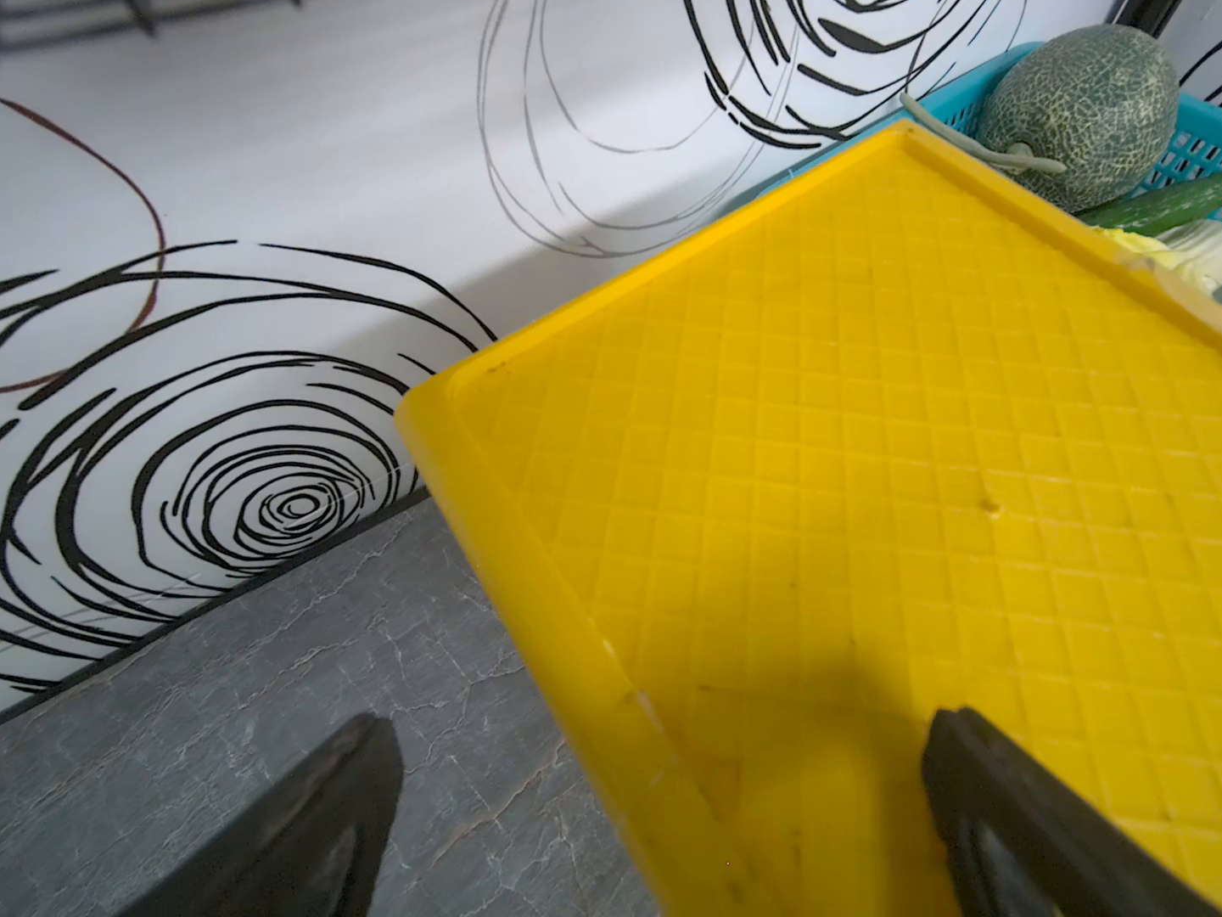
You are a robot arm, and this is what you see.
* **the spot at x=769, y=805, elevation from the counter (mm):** 222
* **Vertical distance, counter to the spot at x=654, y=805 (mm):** 224
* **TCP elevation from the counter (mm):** 225
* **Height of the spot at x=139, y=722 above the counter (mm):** 0
